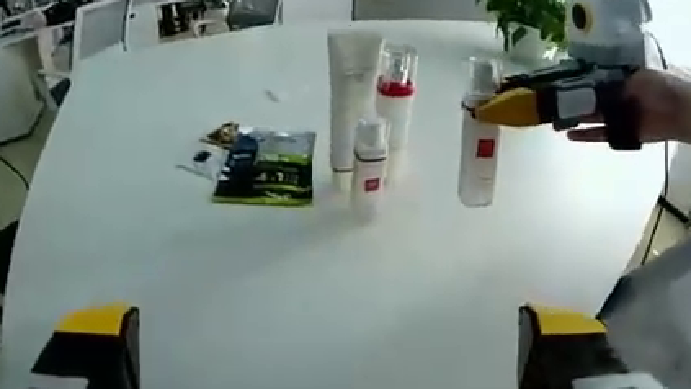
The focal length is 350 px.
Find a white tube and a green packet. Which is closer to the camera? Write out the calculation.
White tube: at (355, 49), depth ≈ 32.0 cm
Green packet: at (268, 170), depth ≈ 43.1 cm
Compare the depths: 32.0 < 43.1
Closer: white tube
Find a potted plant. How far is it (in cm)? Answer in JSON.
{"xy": [526, 7], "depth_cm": 86.7}
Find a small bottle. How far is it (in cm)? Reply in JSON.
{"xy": [479, 151], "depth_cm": 25.3}
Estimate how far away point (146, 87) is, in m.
0.669
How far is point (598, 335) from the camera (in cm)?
6.9
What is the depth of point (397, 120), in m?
0.376
